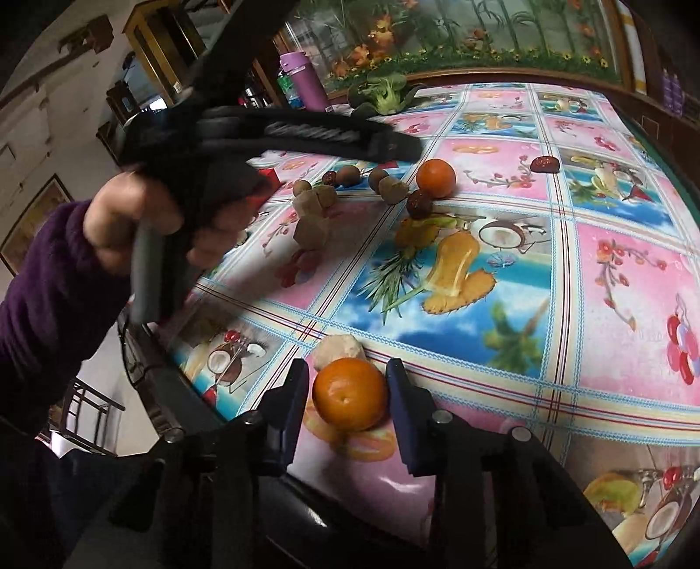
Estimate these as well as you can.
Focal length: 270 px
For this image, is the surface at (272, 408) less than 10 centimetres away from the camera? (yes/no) yes
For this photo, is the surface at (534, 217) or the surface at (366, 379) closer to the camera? surface at (366, 379)
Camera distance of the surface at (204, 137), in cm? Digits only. 8.3
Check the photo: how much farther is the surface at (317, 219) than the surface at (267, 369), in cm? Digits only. 6.0
